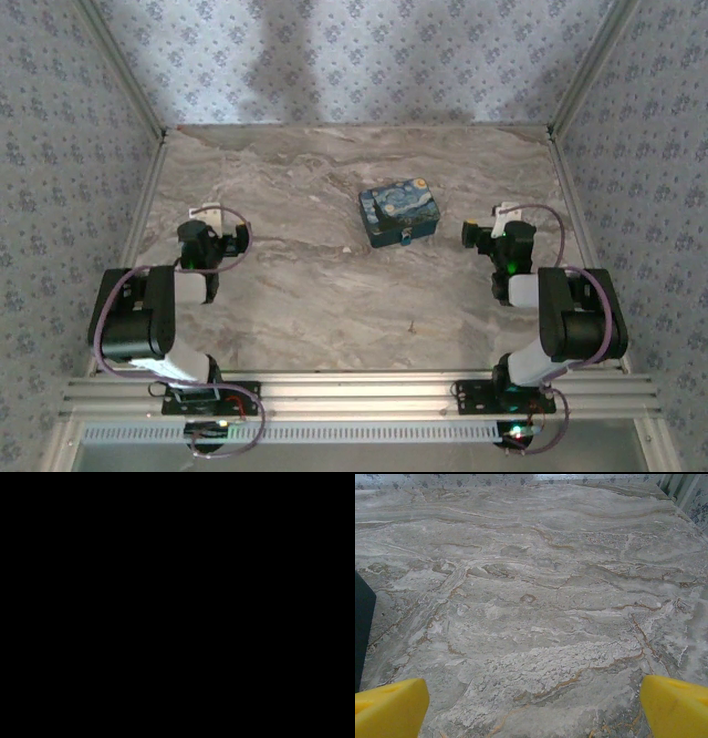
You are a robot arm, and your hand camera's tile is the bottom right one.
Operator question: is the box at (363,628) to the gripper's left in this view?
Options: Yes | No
Yes
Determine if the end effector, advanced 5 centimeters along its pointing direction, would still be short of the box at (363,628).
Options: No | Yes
Yes
